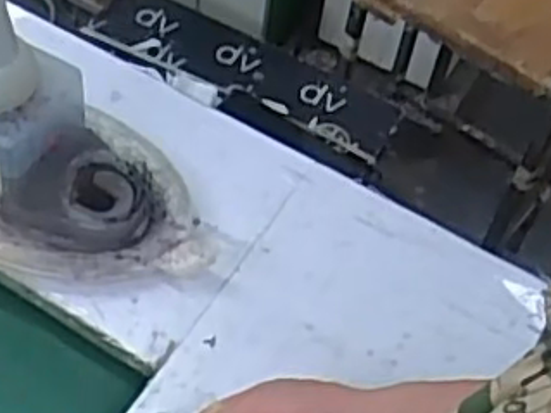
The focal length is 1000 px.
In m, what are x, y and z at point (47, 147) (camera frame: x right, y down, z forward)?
(-0.188, -0.048, 0.820)

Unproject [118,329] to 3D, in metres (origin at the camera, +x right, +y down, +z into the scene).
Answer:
(-0.127, 0.099, 0.817)

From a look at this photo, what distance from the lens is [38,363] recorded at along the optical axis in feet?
2.82

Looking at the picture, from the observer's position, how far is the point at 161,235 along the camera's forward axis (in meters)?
0.84

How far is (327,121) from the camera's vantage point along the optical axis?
1123mm

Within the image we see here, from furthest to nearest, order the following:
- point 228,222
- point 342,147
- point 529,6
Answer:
point 529,6
point 342,147
point 228,222

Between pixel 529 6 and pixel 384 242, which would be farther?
pixel 529 6

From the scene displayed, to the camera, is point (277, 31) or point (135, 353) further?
point (277, 31)

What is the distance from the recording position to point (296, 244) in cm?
88.5

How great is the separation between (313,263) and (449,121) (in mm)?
1132

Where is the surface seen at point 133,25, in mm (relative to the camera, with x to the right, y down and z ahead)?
(-171, -219, 1195)

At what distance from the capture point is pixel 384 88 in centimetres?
185.2

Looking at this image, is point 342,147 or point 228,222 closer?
point 228,222

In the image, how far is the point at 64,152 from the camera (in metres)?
0.84

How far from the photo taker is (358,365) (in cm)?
82.5

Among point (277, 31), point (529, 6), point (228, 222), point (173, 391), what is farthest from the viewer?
point (277, 31)

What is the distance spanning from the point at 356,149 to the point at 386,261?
24.8 cm

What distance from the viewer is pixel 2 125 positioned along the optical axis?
768mm

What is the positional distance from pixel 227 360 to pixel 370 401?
0.24m

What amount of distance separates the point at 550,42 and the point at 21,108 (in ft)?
2.59

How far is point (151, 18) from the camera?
47.19 inches

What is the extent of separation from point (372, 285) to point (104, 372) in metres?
0.24

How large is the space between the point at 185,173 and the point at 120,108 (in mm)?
98
